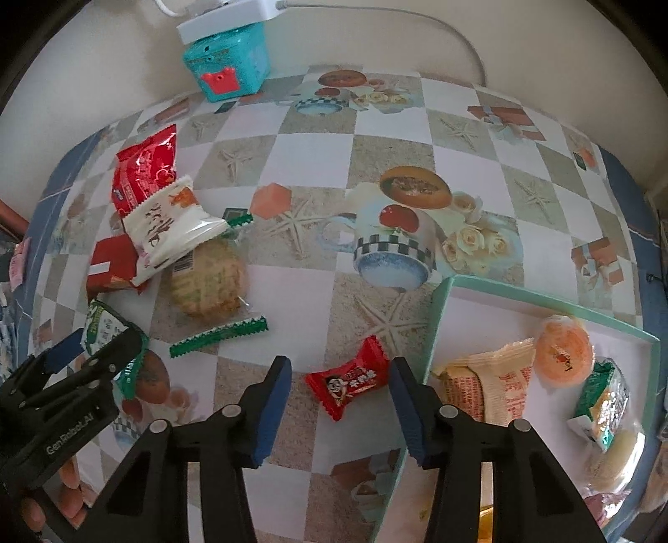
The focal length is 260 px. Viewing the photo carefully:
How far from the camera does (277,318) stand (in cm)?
14.9

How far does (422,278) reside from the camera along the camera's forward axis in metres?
0.15

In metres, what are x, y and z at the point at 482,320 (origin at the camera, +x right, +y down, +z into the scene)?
(0.088, 0.016, 0.139)

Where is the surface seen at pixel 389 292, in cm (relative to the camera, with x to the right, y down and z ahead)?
(3.0, -0.1, 15.0)

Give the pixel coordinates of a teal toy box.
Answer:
[228, 63]

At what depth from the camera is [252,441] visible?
0.06 m

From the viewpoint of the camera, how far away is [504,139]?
183 millimetres

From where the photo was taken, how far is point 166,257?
0.12 meters

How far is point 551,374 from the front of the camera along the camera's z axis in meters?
0.12

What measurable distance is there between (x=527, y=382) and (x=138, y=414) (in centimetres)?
25.4

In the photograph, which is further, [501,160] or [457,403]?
[501,160]

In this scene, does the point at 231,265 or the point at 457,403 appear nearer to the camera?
the point at 457,403

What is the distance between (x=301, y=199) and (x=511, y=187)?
6.83 inches

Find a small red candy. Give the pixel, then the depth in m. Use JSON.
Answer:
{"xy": [349, 382], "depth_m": 0.125}

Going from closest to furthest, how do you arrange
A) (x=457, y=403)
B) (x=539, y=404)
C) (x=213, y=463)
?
1. (x=213, y=463)
2. (x=457, y=403)
3. (x=539, y=404)

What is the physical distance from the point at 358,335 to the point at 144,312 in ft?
0.52

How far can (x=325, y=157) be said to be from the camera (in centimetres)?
17.9

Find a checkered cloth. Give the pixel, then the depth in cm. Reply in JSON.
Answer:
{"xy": [388, 142], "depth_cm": 18.1}

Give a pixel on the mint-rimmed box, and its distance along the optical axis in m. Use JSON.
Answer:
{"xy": [443, 309], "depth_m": 0.115}

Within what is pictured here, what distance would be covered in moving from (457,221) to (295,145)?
140mm

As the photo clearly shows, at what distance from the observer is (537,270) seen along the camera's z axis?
0.486 ft
